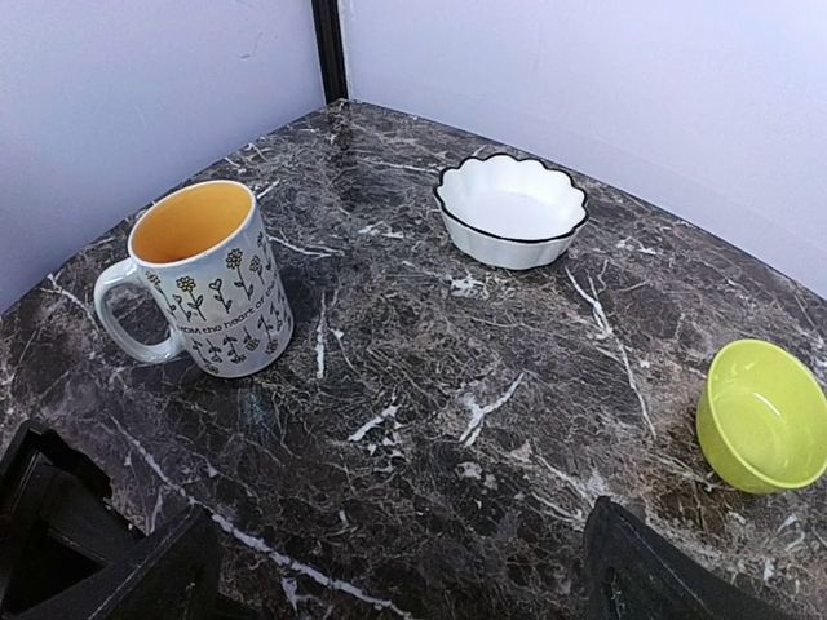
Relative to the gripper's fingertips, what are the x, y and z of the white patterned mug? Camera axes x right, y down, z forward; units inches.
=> (-4.6, -3.0, 5.2)
